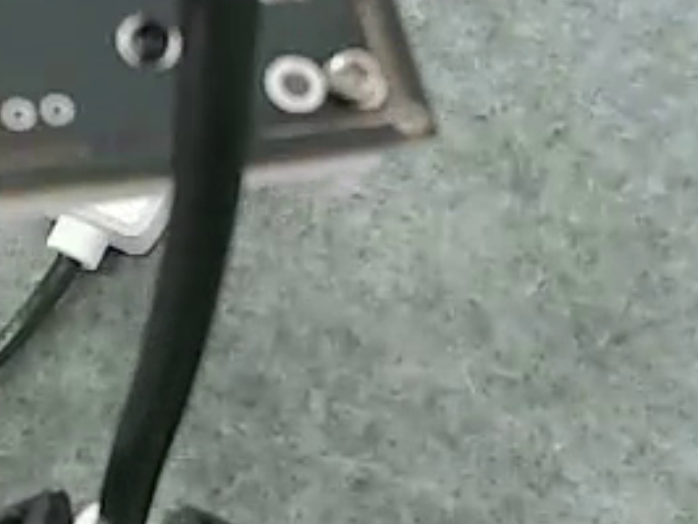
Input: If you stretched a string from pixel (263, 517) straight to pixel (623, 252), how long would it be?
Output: About 9.8 cm, straight-line.
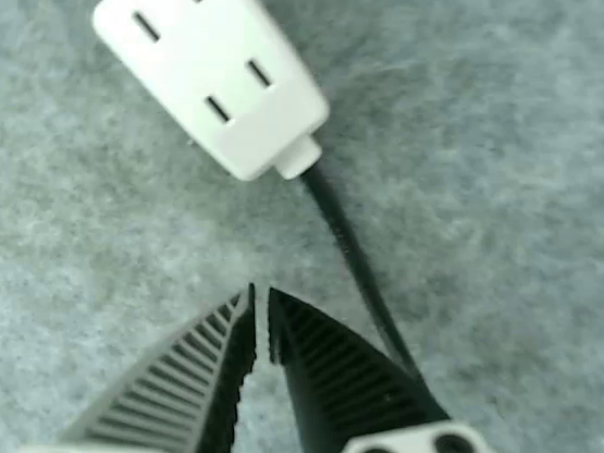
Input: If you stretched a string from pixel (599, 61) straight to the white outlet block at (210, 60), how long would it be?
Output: About 8.7 cm, straight-line.
